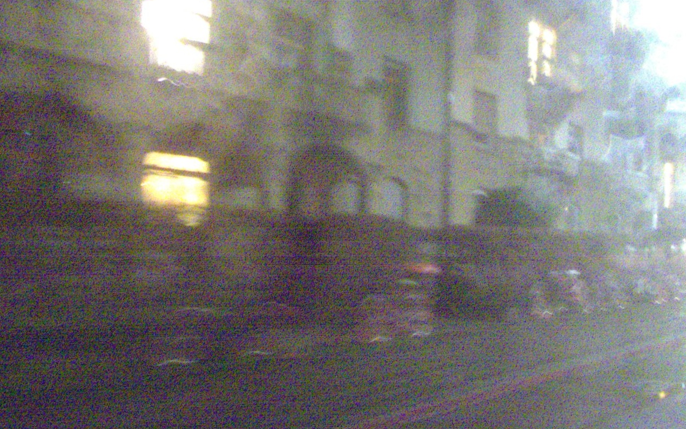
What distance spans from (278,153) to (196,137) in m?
2.01

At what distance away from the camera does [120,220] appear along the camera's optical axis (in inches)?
239

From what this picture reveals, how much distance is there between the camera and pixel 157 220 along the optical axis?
638cm

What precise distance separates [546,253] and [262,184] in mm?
6551

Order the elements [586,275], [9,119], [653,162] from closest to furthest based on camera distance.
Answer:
[9,119]
[586,275]
[653,162]

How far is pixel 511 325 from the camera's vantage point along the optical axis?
1007cm

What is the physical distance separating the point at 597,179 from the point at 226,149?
68.1ft

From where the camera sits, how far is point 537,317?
11357mm

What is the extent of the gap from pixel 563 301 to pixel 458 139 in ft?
27.5

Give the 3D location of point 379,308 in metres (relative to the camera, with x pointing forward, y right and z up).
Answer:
(8.29, 0.57, -1.42)

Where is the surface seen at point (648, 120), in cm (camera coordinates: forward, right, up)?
(2780, 1562, 459)

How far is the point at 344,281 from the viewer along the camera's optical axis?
27.9 ft

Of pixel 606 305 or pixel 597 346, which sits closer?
pixel 597 346

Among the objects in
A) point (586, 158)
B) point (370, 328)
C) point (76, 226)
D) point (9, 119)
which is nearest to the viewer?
point (76, 226)

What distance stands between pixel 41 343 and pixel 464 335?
621cm

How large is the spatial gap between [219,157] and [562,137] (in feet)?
55.5

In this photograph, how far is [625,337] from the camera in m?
9.41

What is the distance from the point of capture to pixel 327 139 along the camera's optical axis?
1281 cm

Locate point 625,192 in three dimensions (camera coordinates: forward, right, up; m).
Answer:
(26.38, 13.82, 1.05)

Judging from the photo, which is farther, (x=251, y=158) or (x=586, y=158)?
(x=586, y=158)

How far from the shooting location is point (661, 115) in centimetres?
3173

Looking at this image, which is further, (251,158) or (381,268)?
(251,158)

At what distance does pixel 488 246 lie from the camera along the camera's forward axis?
1133 centimetres
